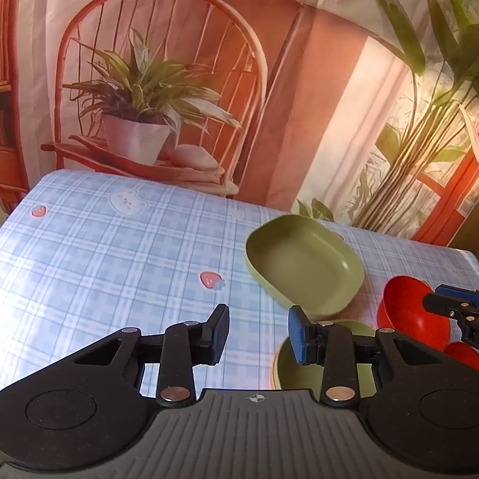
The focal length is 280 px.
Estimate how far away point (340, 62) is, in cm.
34.9
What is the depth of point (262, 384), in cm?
24.8
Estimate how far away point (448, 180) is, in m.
0.465
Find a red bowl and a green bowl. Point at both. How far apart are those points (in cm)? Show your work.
Red bowl: at (401, 310), depth ≈ 34.8 cm
Green bowl: at (299, 261), depth ≈ 37.7 cm
Difference in the image plane ≈ 16.0 cm
Depth difference = 37.7 − 34.8 = 2.9 cm
Total distance = √(difference in the image plane² + depth difference²) = √(16.0² + 2.9²) = 16.3 cm
